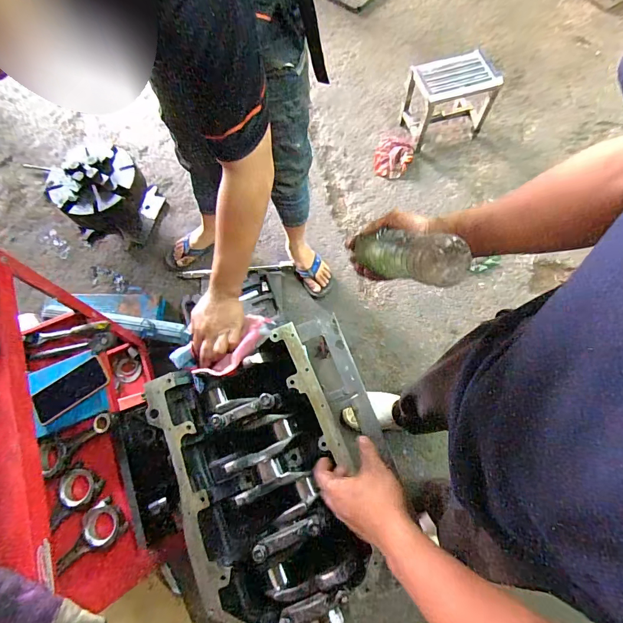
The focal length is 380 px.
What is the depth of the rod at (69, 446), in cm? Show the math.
Edges: (42, 467), (112, 415)
Actual span ≈ 19.5 cm
Apparent span = sqrt((112 - 42)^2 + (467 - 415)^2) = 87 px
Depth = focal length * actual span / apparent span = 380 * 19.5 / 87 = 85.2 cm
